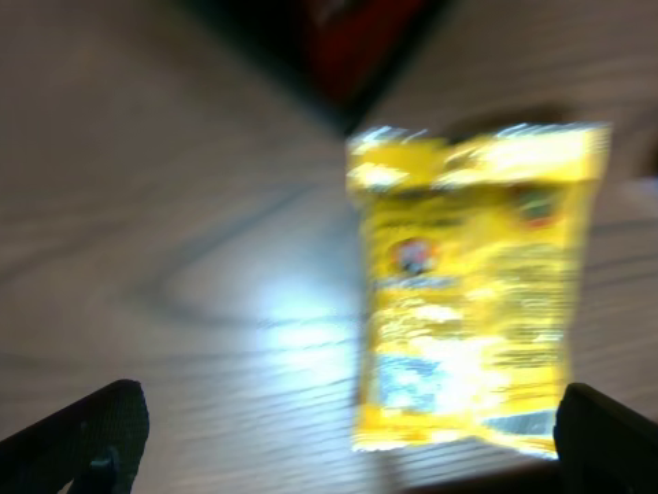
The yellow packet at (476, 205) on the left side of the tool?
No.
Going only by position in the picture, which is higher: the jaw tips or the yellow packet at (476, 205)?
The yellow packet at (476, 205).
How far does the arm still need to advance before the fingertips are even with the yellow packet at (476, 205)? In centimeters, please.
Approximately 12.7 centimeters.
